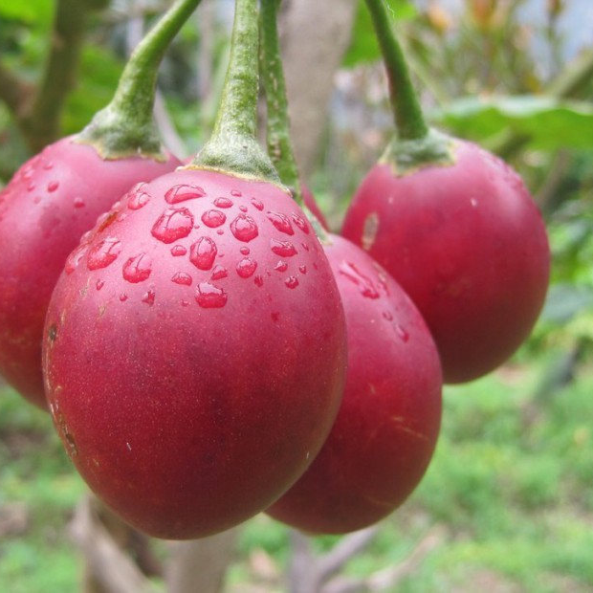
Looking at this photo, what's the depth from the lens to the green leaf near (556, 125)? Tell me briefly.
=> Somewhere near 16.0 in.
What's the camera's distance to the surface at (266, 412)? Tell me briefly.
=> 8.6 in, roughly.
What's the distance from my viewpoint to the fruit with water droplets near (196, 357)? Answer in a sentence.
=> It's 8.4 in away.
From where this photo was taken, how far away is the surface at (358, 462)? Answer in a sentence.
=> I'd estimate 9.7 in.
